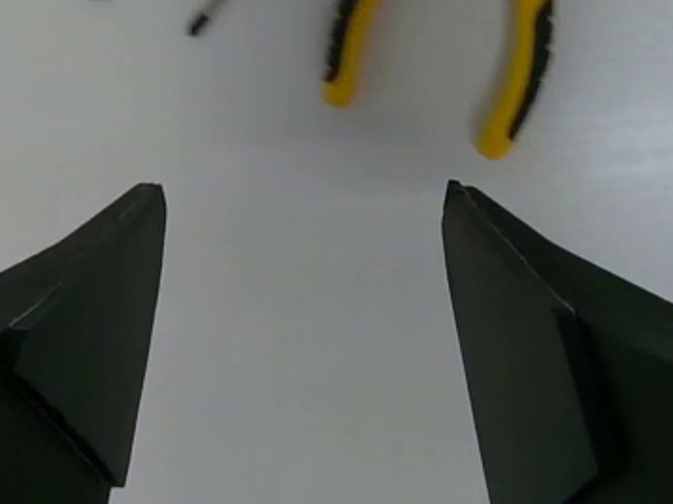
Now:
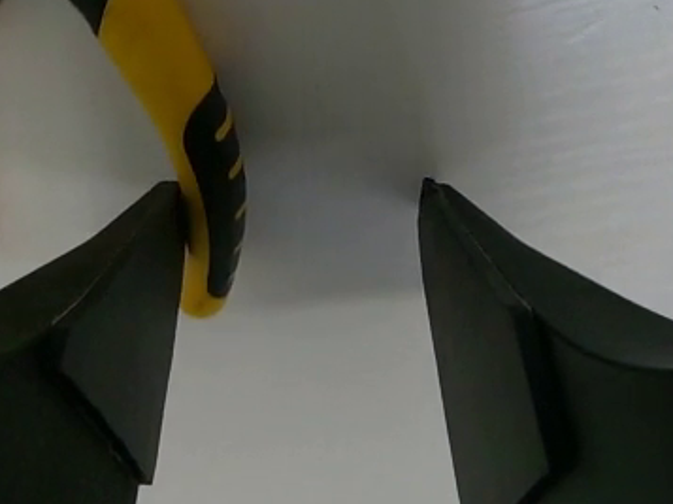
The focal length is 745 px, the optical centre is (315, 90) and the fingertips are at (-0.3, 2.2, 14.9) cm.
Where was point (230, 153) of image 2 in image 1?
[550, 34]
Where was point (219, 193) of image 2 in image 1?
[542, 56]
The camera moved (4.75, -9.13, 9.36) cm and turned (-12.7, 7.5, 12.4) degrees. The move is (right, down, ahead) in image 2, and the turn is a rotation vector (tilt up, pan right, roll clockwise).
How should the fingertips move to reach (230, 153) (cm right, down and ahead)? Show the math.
Same point in image 1: (550, 34)
Lens distortion: small
Without the rotation = (550, 34) rotated by (12.7, -7.5, -12.4) degrees = (420, -173)
Shift in y = -173 - 153 = -326 px
Pixels from centre = -173 - 90 = -263 px
Depth = (focal length * move down - pixels from centre * move ahead) / shift = (745 * (-9.13) - (-263) * 9.36) / (-326) = (-6801.85 - (-2461.68)) / (-326) = -4340.17 / (-326) = 13.3 cm
Right of the camera = (x - centre x) * depth / focal length = (230 - 315) * 13.3 / 745 = -1.5 cm
Down from the camera = (y - centre y) * depth / focal length = (153 - 90) * 13.3 / 745 = 1.1 cm
From the fingertips = (right, down, depth) - fingertips = (-1.5, 1.1, 13.3) - (-0.3, 2.2, 14.9) = (-1.2, -1.1, -1.6) cm
Between the fingers? no
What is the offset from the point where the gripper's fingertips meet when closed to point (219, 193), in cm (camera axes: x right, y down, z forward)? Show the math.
Same point in image 1: (542, 56)
Lens distortion: small
Without the rotation = (542, 56) rotated by (12.7, -7.5, -12.4) degrees = (416, -148)
Shift in y = -148 - 193 = -341 px
Pixels from centre = -148 - 90 = -238 px
Depth = (focal length * move down - pixels from centre * move ahead) / shift = (745 * (-9.13) - (-238) * 9.36) / (-341) = (-6801.85 - (-2227.68)) / (-341) = -4574.17 / (-341) = 13.4 cm
Right of the camera = (x - centre x) * depth / focal length = (219 - 315) * 13.4 / 745 = -1.7 cm
Down from the camera = (y - centre y) * depth / focal length = (193 - 90) * 13.4 / 745 = 1.9 cm
From the fingertips = (right, down, depth) - fingertips = (-1.7, 1.9, 13.4) - (-0.3, 2.2, 14.9) = (-1.4, -0.3, -1.5) cm
Between the fingers? maybe
